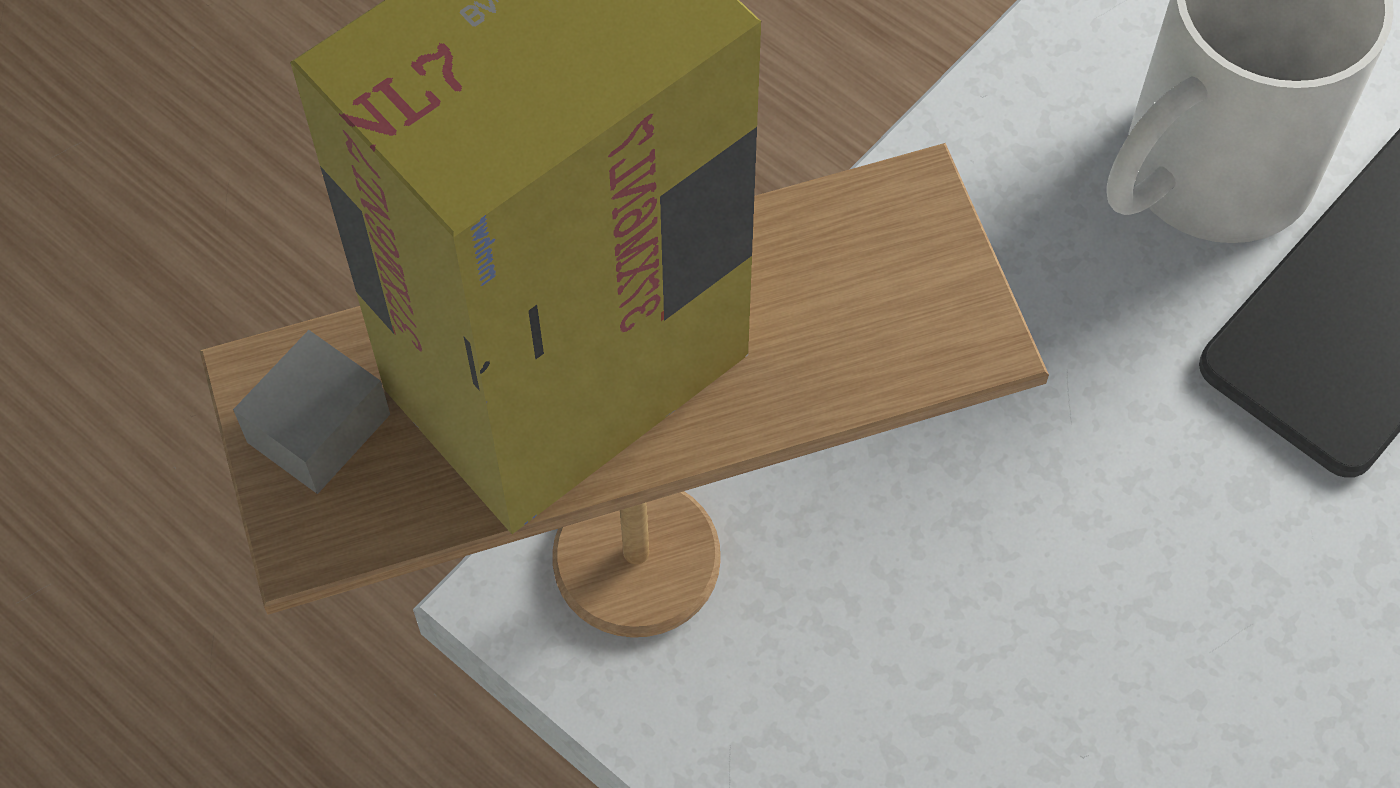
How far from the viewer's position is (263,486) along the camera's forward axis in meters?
0.661

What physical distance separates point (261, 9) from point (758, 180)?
480 millimetres

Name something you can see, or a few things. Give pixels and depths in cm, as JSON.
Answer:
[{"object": "mug", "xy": [1241, 121], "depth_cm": 81.2}, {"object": "block", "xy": [312, 411], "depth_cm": 64.7}]

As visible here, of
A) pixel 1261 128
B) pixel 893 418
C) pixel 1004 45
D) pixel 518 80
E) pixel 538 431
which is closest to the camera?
pixel 518 80

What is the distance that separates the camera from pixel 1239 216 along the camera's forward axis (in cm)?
86.7

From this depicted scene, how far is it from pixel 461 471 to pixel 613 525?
0.564 ft

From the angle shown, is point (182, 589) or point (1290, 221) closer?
point (1290, 221)

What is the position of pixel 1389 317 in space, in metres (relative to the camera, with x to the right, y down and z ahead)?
(0.270, -0.030, 0.860)

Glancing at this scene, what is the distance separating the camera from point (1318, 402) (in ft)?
2.768

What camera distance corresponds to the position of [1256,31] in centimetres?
88.3

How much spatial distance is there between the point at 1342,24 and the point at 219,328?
118.1 centimetres

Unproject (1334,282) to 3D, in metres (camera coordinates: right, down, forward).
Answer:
(0.250, -0.044, 0.868)

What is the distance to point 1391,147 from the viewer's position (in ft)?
2.939

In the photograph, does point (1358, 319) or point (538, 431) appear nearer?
point (538, 431)

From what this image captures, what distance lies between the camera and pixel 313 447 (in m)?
0.641

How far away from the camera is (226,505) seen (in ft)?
5.766

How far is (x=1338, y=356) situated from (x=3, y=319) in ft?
4.216

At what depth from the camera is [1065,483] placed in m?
0.838
